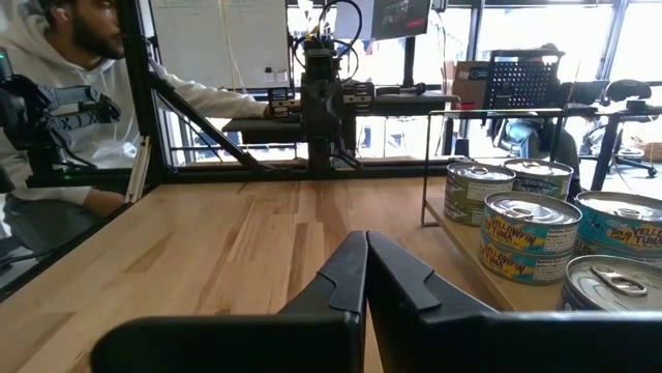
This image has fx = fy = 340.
The sideways and vertical offset from the gripper's axis to the tin near <612, 284> is 167 mm right and 78 mm down.
The approach-axis offset between the TCP and the blue-labelled can near <528, 268> is 168 mm.
In the gripper's forward direction, the gap from the tips to the tin near <612, 284> measures 84 mm.
To aim directly at the blue-labelled can near <528, 268>, the end effector must shift, in its own camera frame, down.
The distance separating the silver-lidded can near <477, 180> from the fingertips is 349 mm.
